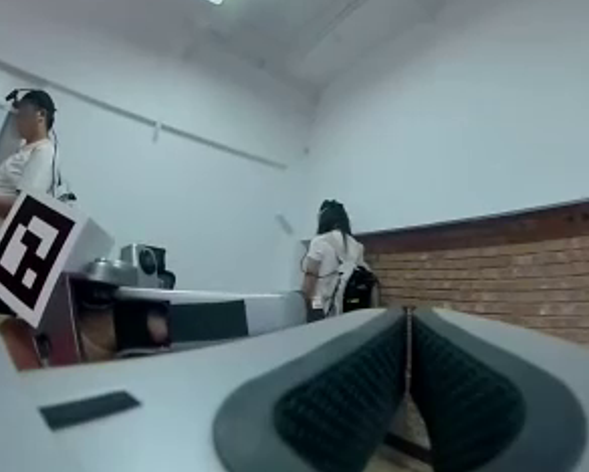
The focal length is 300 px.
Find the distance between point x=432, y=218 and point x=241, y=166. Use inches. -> Somewhere around 78.8 inches.
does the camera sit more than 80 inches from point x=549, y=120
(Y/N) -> N
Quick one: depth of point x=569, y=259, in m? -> 1.019 meters or so.
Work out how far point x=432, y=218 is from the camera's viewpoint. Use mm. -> It's 1640 millimeters away.
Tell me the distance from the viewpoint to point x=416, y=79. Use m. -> Approximately 1.897 meters.
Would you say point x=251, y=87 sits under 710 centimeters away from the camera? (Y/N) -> Y
